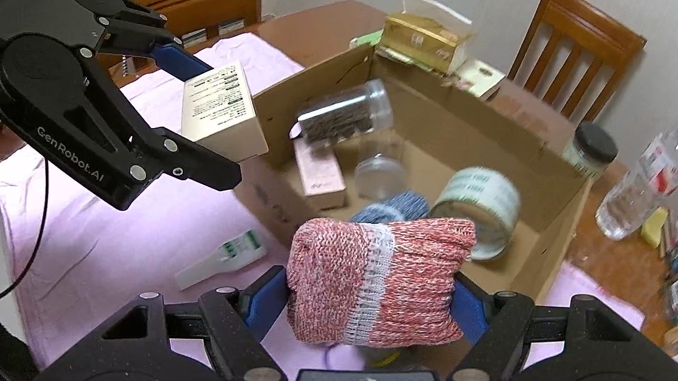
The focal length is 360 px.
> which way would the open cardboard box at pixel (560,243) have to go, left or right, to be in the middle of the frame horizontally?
left
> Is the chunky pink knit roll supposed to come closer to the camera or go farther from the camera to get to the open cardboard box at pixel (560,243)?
farther
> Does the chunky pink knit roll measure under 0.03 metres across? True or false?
False
